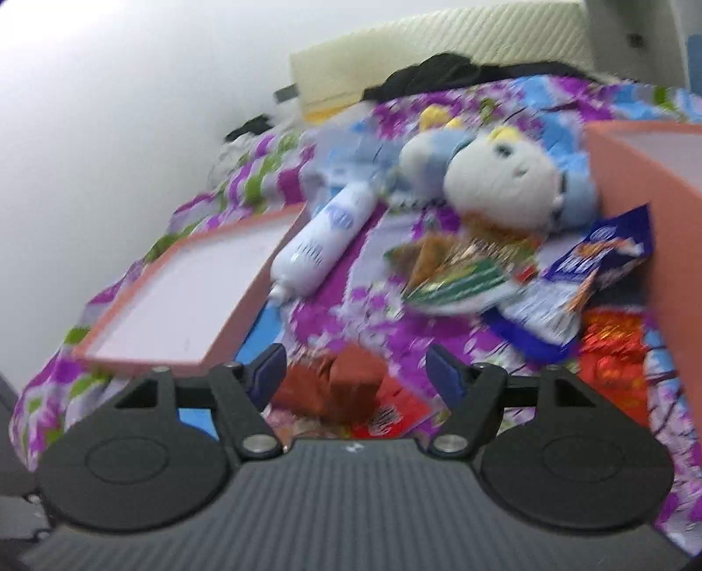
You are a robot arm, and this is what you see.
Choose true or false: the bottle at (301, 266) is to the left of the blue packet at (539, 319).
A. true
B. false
A. true
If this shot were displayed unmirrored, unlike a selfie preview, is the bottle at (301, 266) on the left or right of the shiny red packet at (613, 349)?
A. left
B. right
A. left
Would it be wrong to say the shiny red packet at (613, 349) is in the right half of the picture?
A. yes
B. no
B. no
